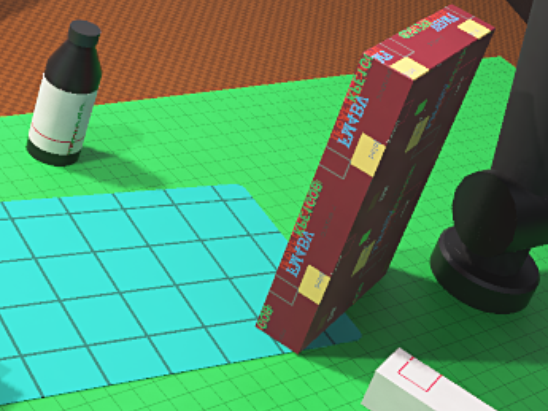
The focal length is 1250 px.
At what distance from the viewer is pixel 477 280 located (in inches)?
50.38

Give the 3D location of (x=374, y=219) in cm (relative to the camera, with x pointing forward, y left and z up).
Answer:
(112.3, -9.0, -1.3)

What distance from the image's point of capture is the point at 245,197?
133.3 centimetres

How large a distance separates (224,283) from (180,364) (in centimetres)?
13.2

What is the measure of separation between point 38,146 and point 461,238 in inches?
17.28

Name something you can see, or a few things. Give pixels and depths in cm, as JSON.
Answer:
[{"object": "bottle", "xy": [65, 97], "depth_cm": 123.0}]

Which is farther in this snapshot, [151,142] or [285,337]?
[151,142]

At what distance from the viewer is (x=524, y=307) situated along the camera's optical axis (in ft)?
4.322

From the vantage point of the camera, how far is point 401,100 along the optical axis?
1001 millimetres

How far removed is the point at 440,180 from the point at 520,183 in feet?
0.845

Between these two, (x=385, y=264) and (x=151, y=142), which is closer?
(x=385, y=264)

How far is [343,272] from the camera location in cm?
113.0

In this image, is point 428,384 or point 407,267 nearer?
point 428,384

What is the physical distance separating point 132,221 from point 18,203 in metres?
0.110

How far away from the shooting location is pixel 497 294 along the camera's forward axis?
128.1 centimetres

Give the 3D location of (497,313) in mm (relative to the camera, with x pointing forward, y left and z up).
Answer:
(1296, -232, -112)

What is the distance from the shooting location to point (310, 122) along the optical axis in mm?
1514

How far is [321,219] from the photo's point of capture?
1.081m
